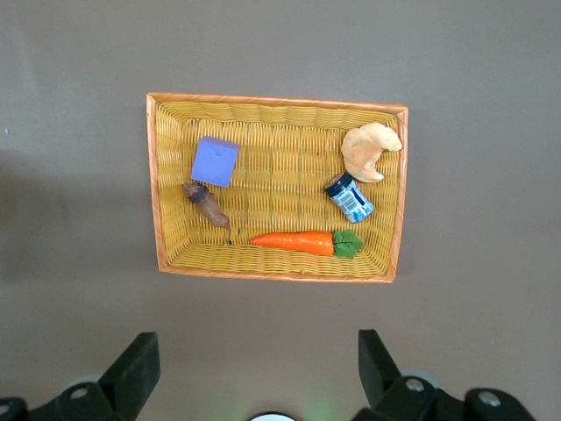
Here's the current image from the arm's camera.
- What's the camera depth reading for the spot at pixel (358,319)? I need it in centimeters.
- 64.2 cm
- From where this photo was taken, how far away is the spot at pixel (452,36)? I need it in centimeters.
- 54.5 cm
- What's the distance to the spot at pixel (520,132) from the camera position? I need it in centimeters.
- 57.4 cm
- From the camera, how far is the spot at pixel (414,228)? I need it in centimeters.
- 60.7 cm
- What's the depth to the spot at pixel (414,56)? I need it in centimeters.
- 55.1 cm
